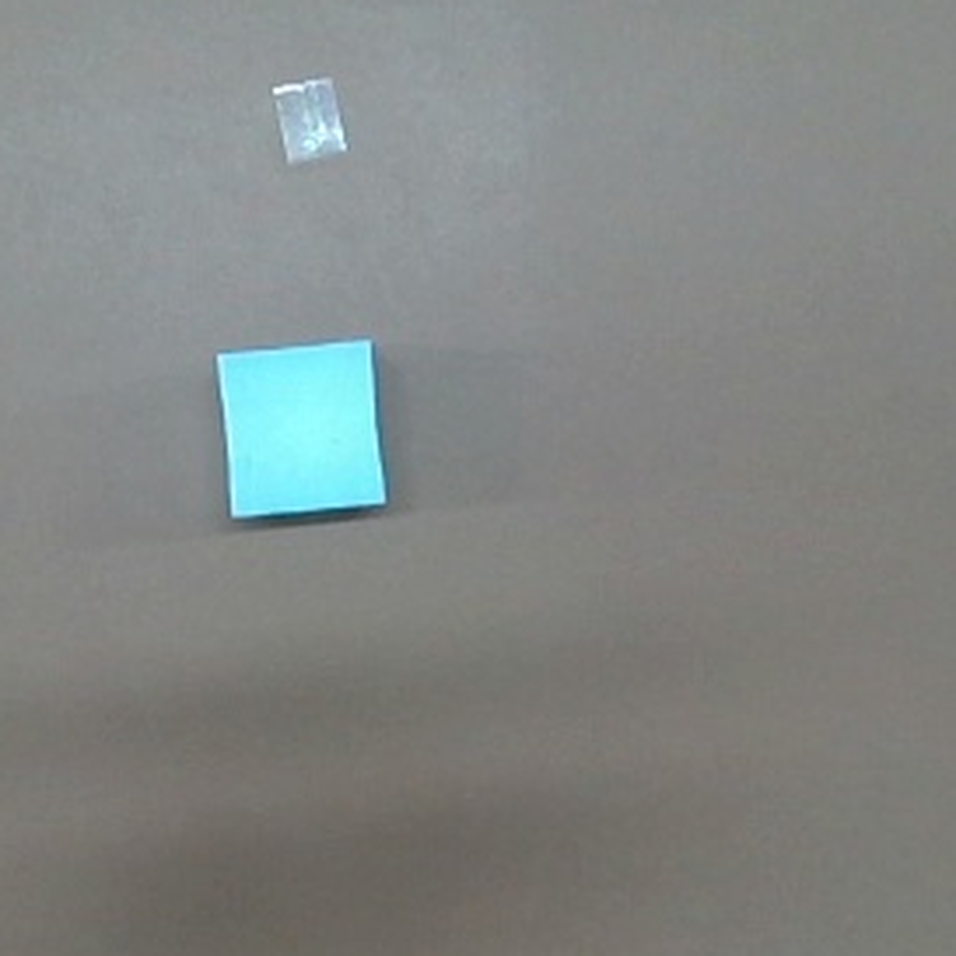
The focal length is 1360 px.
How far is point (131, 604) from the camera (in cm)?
57.5
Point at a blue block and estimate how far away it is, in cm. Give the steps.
Location: (295, 400)
Opposite edges: (294, 350), (309, 513)
Apparent span = √((309 − 294)² + (513 − 350)²) = 164 px
True span ≈ 6.6 cm
Depth = focal length × true span ÷ apparent span = 1360 × 6.6 ÷ 164 = 54.7 cm
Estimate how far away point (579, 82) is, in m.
0.54
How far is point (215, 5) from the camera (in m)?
0.53
